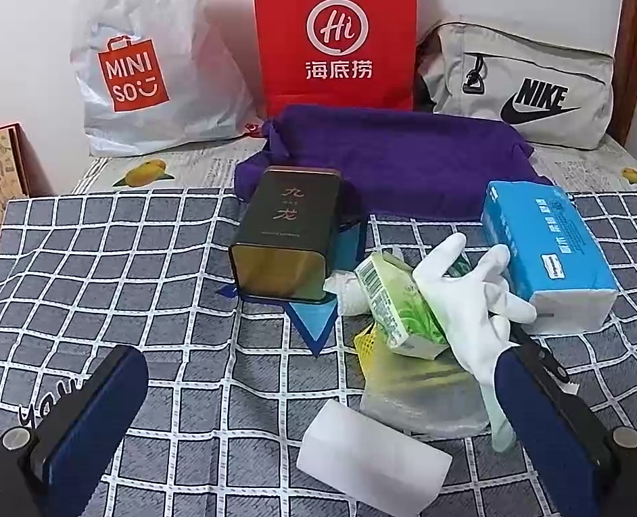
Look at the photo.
Of the two, the surface at [264, 470] and the MINISO plastic bag at [147, 52], which is closest to the camera? -> The surface at [264, 470].
Between the purple towel at [397, 153] and the red paper bag at [337, 32], how far is it? -> Roughly 19.3 centimetres in a straight line.
Find which of the blue tissue pack at [550, 251] and the red paper bag at [337, 32] lies farther from the camera. -> The red paper bag is further away.
How much distance lies between the grey Nike pouch at [526, 86] and the dark tea tin at [286, 234], point to point? -> I get 46.1 centimetres.
closest to cam between the grey Nike pouch at [526, 86] and the dark tea tin at [286, 234]? -> That would be the dark tea tin.
What's the camera's distance to the green packet at [397, 309]? -> Roughly 26.7 centimetres.
Can you tell me which is farther away, the surface at [496, 515] or the purple towel at [397, 153]? -> The purple towel at [397, 153] is farther.
